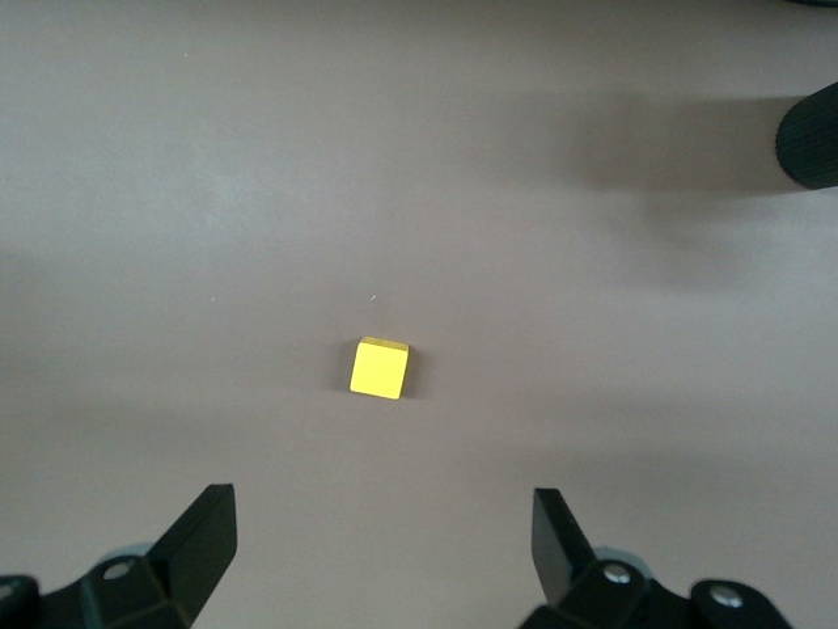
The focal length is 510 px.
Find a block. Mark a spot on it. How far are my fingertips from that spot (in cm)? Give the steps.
Where the fingertips would meet: pixel (389, 501), depth ≈ 16.4 cm
Block: pixel (380, 367), depth ≈ 49.7 cm
Forward = object depth - fingertip depth = 49.7 - 16.4 = 33.3 cm
Right of the fingertips ≈ -3.0 cm
Down from the fingertips ≈ -1.0 cm
Distance = √(forward² + right² + down²) = √(33.3² + (-3.0)² + (-1.0)²) = 33.4 cm
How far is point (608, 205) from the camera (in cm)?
52.7
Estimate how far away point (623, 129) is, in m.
0.519
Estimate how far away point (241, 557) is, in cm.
57.3
